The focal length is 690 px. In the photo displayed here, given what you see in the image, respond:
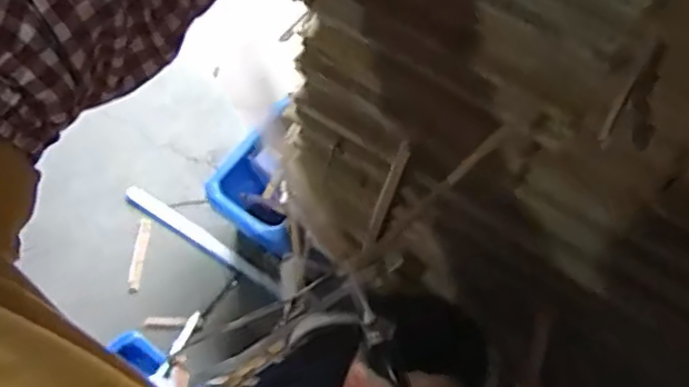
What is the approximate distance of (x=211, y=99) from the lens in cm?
119.1

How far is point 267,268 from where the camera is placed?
3.476 ft

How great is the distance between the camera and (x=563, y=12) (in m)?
0.448

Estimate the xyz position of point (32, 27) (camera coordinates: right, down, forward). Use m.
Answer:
(-0.110, -0.059, 0.242)

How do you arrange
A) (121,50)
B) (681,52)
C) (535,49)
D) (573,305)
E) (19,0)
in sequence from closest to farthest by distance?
(19,0), (121,50), (681,52), (535,49), (573,305)

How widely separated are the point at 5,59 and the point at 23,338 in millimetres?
98

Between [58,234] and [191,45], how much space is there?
39.9 cm

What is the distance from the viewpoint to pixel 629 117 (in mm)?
493

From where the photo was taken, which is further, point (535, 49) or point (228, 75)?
point (228, 75)

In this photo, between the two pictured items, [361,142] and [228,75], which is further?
[228,75]

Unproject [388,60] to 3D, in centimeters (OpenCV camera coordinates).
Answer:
(3.8, -11.4, 58.6)

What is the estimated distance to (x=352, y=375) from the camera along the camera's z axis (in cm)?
43.7

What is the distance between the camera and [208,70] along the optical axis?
3.991 feet

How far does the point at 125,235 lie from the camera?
3.527ft

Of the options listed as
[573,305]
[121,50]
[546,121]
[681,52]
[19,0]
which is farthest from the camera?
[573,305]

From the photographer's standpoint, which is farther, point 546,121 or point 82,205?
point 82,205

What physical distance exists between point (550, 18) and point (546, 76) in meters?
0.047

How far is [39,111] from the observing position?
0.835 ft

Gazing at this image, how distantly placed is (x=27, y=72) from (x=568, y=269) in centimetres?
52.1

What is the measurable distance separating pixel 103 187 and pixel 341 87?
0.599m

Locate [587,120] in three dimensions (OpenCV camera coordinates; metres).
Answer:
(0.177, -0.053, 0.498)

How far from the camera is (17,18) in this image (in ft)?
0.791

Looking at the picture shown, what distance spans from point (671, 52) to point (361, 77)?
0.276 m
